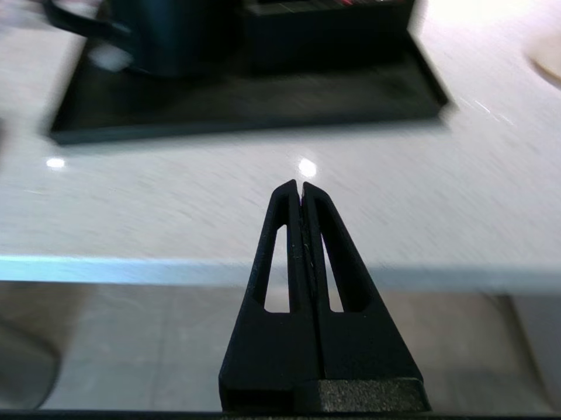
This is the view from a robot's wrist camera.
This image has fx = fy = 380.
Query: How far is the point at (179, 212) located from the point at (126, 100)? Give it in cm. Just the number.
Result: 14.7
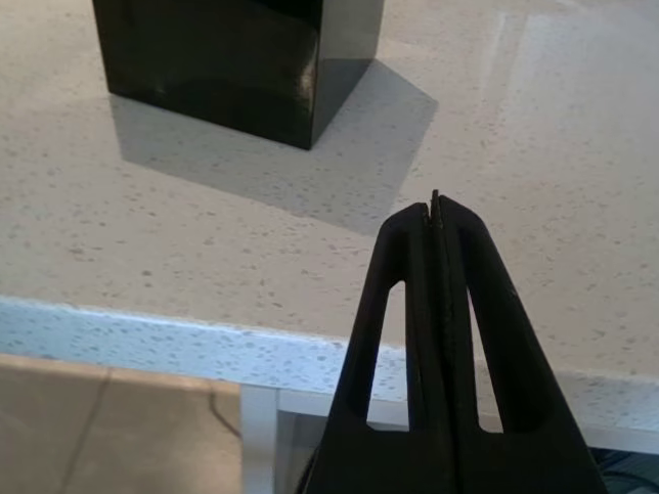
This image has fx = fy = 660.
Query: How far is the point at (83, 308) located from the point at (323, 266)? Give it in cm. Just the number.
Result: 10.3
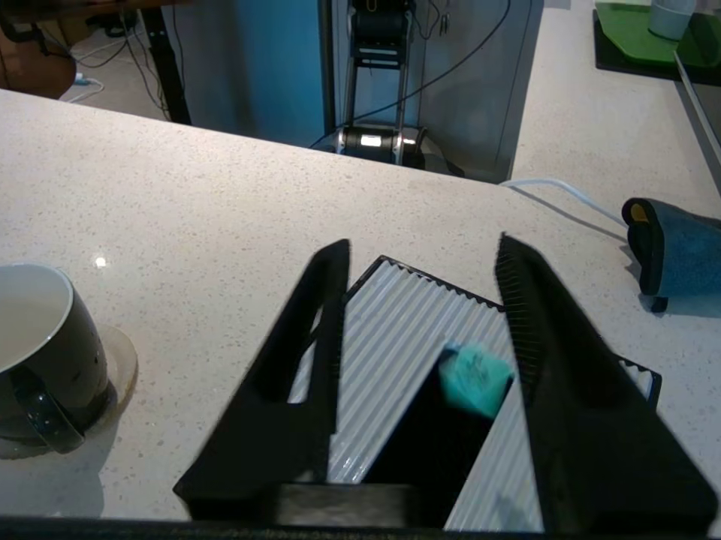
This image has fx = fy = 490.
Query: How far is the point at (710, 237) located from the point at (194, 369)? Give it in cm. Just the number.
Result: 43.0
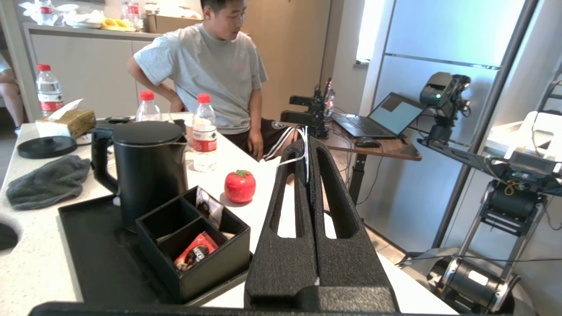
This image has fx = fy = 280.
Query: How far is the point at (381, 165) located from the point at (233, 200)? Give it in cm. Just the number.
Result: 132.8
